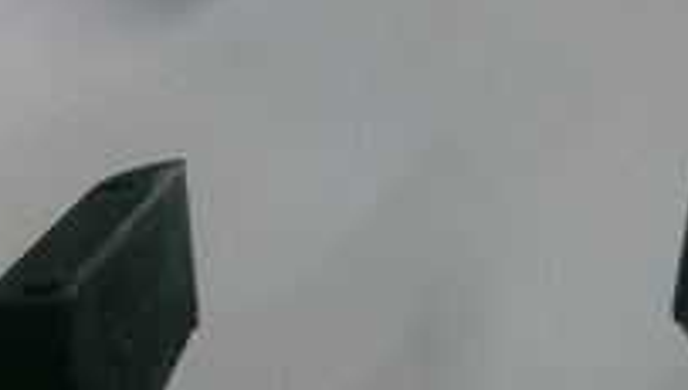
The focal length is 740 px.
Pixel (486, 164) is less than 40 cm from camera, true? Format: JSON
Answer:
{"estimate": true}
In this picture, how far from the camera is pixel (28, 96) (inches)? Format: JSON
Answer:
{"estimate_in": 8.6}
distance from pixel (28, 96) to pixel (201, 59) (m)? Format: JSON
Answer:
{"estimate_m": 0.050}
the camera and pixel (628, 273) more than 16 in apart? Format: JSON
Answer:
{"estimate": false}
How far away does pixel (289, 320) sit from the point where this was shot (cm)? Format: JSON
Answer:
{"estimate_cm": 18.3}
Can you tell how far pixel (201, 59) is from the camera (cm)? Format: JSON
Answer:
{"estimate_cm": 22.3}
